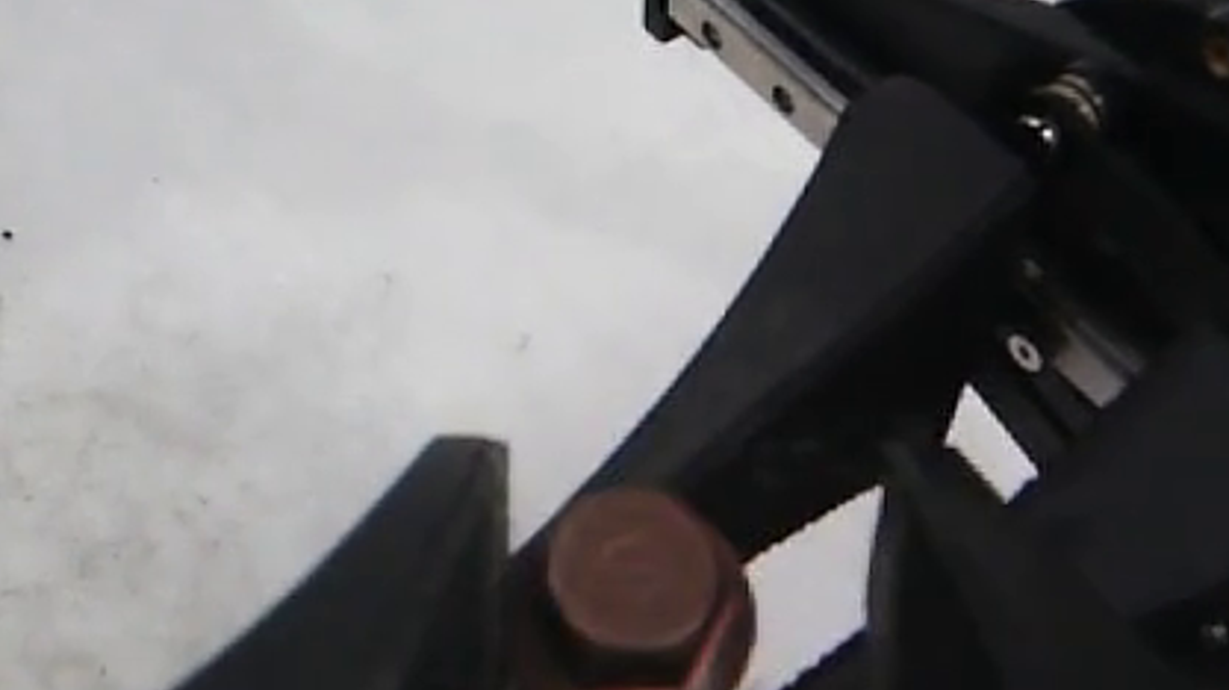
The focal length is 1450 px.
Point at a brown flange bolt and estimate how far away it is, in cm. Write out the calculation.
Location: (635, 635)
Opposite edges: (539, 583), (748, 654)
Apparent size = √((748 − 539)² + (654 − 583)²) = 221 px
Real size ≈ 1.8 cm
Distance from the camera = focal length × real size ÷ apparent size = 1450 × 1.8 ÷ 221 = 11.8 cm
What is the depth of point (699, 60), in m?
0.863
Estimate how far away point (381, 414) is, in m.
0.516
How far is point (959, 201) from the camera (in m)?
0.147
